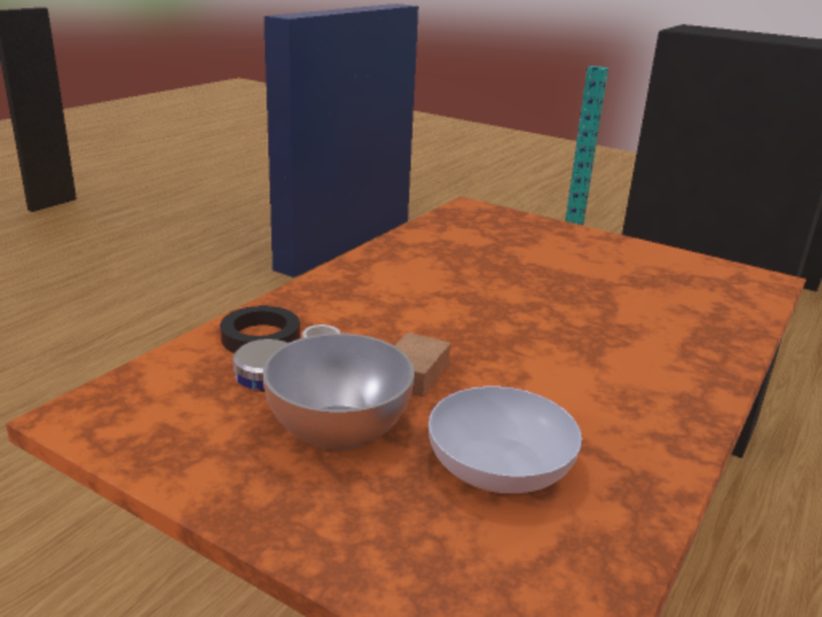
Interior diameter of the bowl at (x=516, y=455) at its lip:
6.5 inches
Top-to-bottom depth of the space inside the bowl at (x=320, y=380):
3.1 inches
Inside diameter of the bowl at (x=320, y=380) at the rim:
6.5 inches
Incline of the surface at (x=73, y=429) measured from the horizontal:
0 degrees
